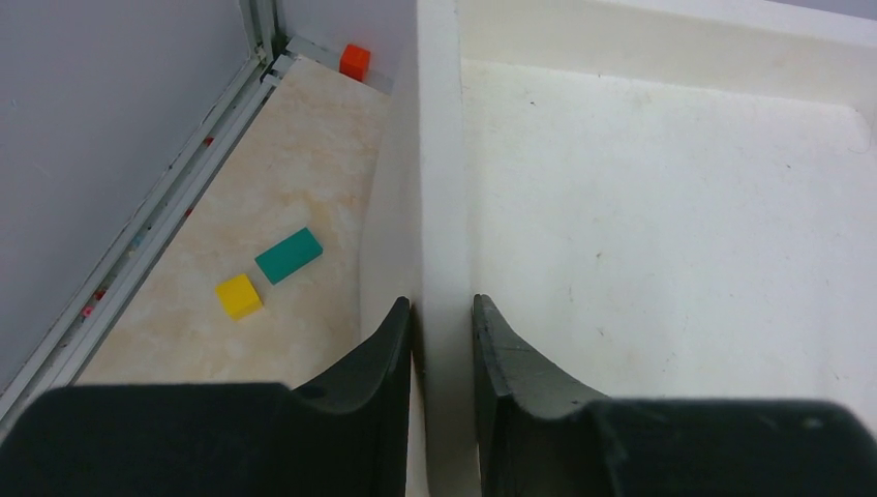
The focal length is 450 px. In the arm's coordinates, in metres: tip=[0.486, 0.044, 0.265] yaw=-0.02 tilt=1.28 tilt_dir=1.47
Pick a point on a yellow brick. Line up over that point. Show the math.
Yellow brick: at (239, 297)
Where the gripper would land: (445, 306)
Gap right in the picture ≈ -0.107 m
Gap up in the picture ≈ 0.060 m
Picture right, in the arm's axes = (cos(yaw), sin(yaw)) = (cos(-0.02), sin(-0.02)) = (1.000, -0.020)
Picture up, in the arm's axes = (-sin(yaw), cos(yaw)) = (0.020, 1.000)
Move = gap right × picture right + gap up × picture up = -0.107 × (1.000, -0.020) + 0.060 × (0.020, 1.000) = (-0.106, 0.062) m
Goal = tip + move = (0.486, 0.044) + (-0.106, 0.062) = (0.380, 0.106) m
Distance to move = √((-0.106)² + 0.062²) = 0.123 m
Lined up before the move (within 0.02 m)? 0.123 ≥ 0.02, so no
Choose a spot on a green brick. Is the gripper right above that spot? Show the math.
Green brick: at (297, 251)
Where the gripper would land: (445, 306)
Gap right in the picture ≈ -0.070 m
Gap up in the picture ≈ 0.107 m
Picture right, in the arm's axes = (cos(yaw), sin(yaw)) = (cos(-0.02), sin(-0.02)) = (1.000, -0.020)
Picture up, in the arm's axes = (-sin(yaw), cos(yaw)) = (0.020, 1.000)
Move = gap right × picture right + gap up × picture up = -0.070 × (1.000, -0.020) + 0.107 × (0.020, 1.000) = (-0.068, 0.108) m
Goal = tip + move = (0.486, 0.044) + (-0.068, 0.108) = (0.418, 0.152) m
Distance to move = √((-0.068)² + 0.108²) = 0.128 m
Lined up (within 0.02 m)? 0.128 ≥ 0.02, so no
